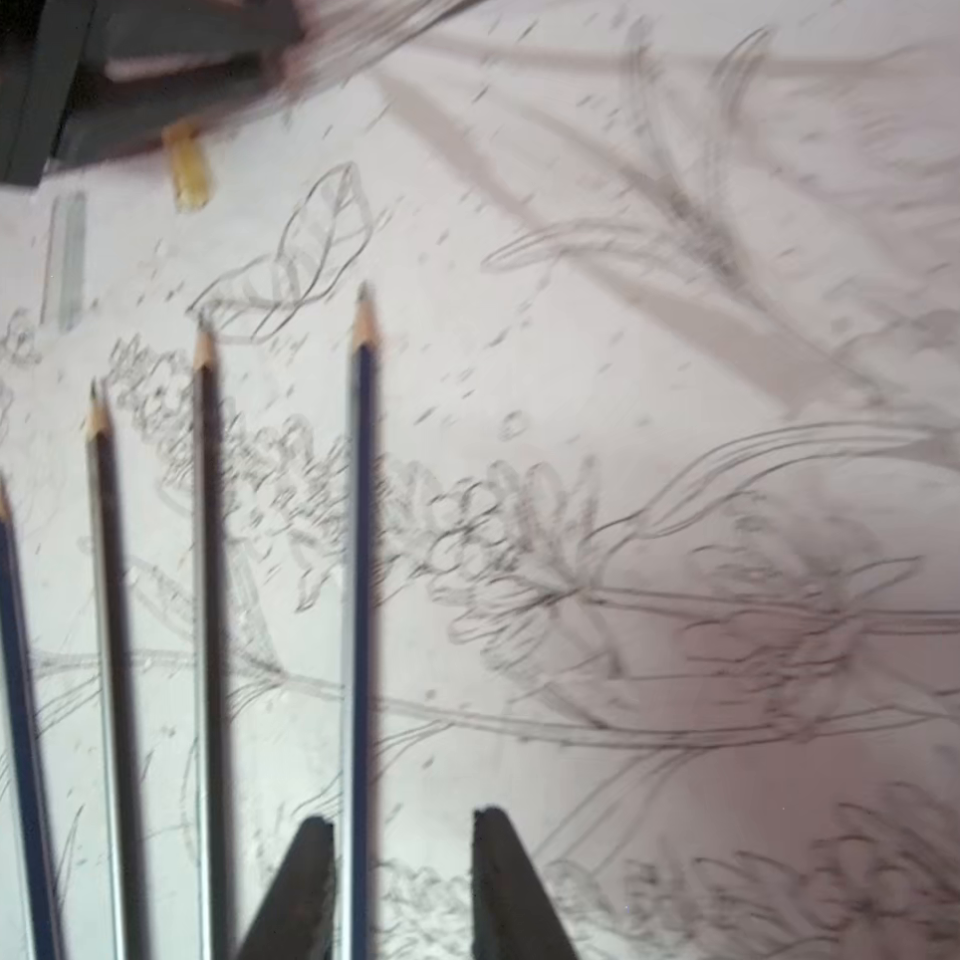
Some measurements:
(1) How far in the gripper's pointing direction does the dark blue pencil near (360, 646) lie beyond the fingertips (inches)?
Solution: around 2.8 inches
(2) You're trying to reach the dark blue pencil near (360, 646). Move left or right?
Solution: left
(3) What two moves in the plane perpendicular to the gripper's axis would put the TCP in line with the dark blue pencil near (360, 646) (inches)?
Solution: left: 0.4 inches, then down: 1.0 inches
